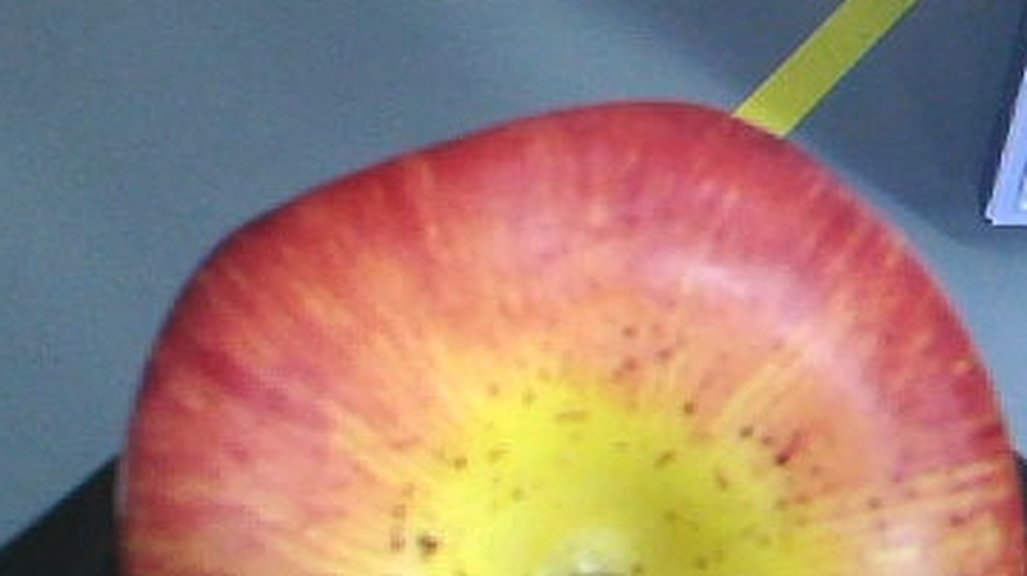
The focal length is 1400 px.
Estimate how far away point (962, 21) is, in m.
1.378
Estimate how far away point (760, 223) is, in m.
0.104
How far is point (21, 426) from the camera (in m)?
1.272
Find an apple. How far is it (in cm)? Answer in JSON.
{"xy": [577, 517], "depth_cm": 9.7}
